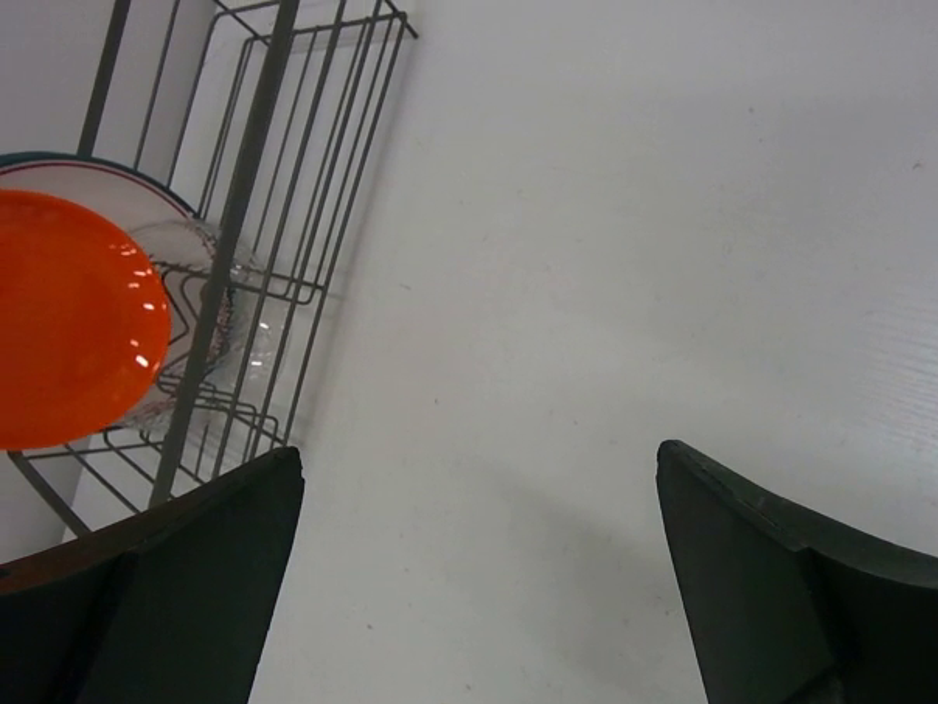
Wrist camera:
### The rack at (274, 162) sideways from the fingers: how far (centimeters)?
left: 17.8 centimeters

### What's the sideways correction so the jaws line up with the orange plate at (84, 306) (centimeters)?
left: 24.5 centimeters

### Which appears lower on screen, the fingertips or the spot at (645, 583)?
the spot at (645, 583)

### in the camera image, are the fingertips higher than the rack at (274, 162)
no

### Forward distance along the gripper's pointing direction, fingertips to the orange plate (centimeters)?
approx. 18.9 centimeters

